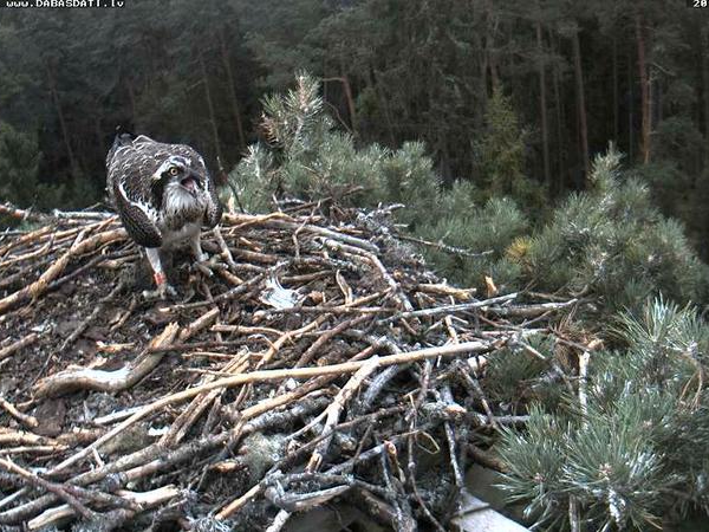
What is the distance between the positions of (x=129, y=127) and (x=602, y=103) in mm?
8417

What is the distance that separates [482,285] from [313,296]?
999 millimetres

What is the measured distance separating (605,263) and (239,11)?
11.9 m

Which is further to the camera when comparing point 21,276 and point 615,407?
point 21,276

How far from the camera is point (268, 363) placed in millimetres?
2124

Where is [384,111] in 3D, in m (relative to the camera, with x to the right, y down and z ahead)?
(0.46, -2.34, 12.57)

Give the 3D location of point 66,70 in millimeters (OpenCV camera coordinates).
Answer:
(-4848, -3302, 14284)

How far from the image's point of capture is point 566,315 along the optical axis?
2504 millimetres

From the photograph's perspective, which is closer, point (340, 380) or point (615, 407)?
point (615, 407)

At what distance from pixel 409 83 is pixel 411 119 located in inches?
22.2

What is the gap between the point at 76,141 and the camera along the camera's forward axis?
1474cm

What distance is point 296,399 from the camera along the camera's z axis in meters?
1.91

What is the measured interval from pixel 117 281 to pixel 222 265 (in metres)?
0.35

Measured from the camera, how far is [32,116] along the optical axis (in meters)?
13.8

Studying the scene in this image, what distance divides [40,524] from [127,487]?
0.59 ft

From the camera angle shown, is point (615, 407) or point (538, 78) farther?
point (538, 78)

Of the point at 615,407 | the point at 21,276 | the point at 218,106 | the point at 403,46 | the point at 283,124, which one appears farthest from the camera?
the point at 218,106

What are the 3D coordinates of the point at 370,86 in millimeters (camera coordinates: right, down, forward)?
(240, -2677, 12411)

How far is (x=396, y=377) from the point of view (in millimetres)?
2068

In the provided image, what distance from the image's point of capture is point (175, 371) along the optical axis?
215cm

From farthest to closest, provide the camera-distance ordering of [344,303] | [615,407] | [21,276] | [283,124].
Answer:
1. [283,124]
2. [21,276]
3. [344,303]
4. [615,407]

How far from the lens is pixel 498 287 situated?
3.05 metres

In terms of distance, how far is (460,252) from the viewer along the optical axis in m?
3.11
